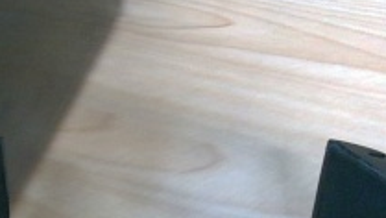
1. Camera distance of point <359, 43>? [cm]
16.3
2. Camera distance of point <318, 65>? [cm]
15.7
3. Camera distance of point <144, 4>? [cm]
18.6
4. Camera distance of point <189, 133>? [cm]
14.1
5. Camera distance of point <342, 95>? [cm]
14.9
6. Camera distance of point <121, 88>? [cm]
15.6
